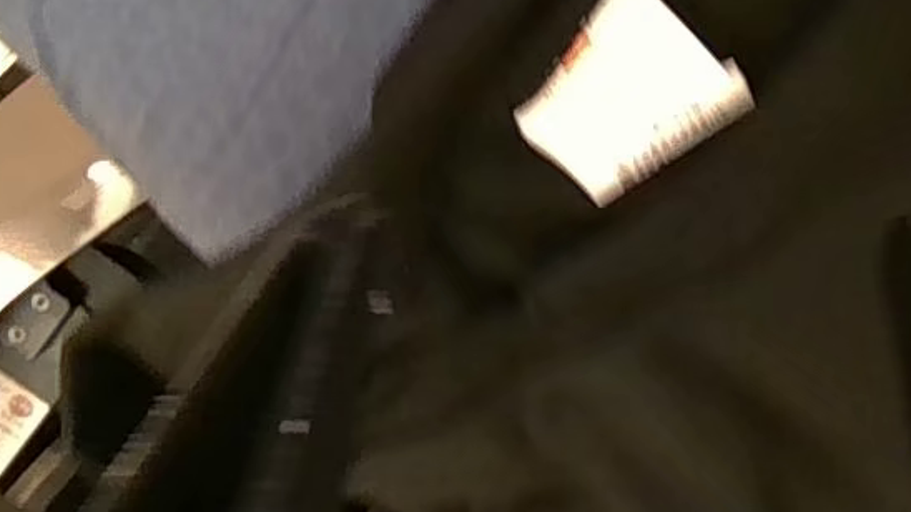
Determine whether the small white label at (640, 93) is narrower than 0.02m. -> Nope.
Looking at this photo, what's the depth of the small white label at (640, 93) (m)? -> 0.172
